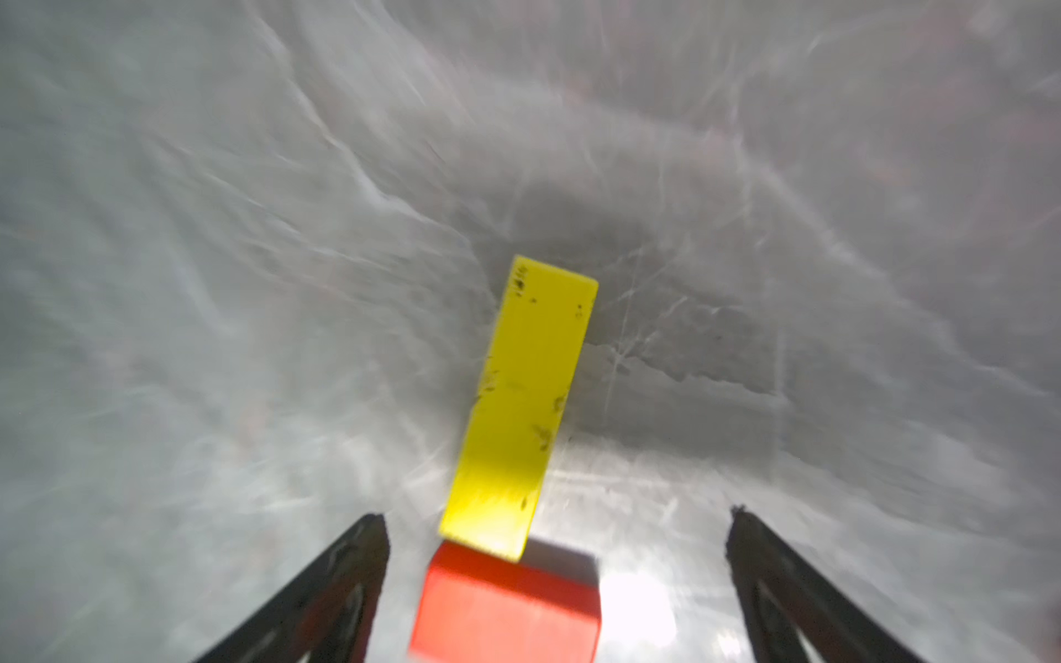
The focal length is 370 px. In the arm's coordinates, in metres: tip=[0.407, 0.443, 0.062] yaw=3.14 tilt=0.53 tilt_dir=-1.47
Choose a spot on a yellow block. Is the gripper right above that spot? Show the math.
Yellow block: at (525, 402)
Where the gripper would land: (550, 481)
Error right in the picture ~ -0.007 m
Error up in the picture ~ 0.028 m
Picture right, in the arm's axes = (cos(yaw), sin(yaw)) = (cos(3.14), sin(3.14)) = (-1.000, 0.002)
Picture up, in the arm's axes = (-sin(yaw), cos(yaw)) = (-0.002, -1.000)
Move = error right * picture right + error up * picture up = -0.007 * (-1.000, 0.002) + 0.028 * (-0.002, -1.000) = (0.007, -0.028) m
Goal = tip + move = (0.407, 0.443) + (0.007, -0.028) = (0.414, 0.415) m
Distance to move = sqrt(0.007**2 + (-0.028)**2) = 0.029 m
Lined up (within 0.02 m)? 0.029 >= 0.02, so no
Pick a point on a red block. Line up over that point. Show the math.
Red block: at (504, 608)
Where the gripper would land: (550, 481)
Error right in the picture ~ -0.014 m
Error up in the picture ~ -0.034 m
Picture right, in the arm's axes = (cos(yaw), sin(yaw)) = (cos(3.14), sin(3.14)) = (-1.000, 0.002)
Picture up, in the arm's axes = (-sin(yaw), cos(yaw)) = (-0.002, -1.000)
Move = error right * picture right + error up * picture up = -0.014 * (-1.000, 0.002) + (-0.034) * (-0.002, -1.000) = (0.014, 0.034) m
Goal = tip + move = (0.407, 0.443) + (0.014, 0.034) = (0.421, 0.477) m
Distance to move = sqrt(0.014**2 + 0.034**2) = 0.037 m
Lined up before the move (within 0.02 m)? 0.037 >= 0.02, so no
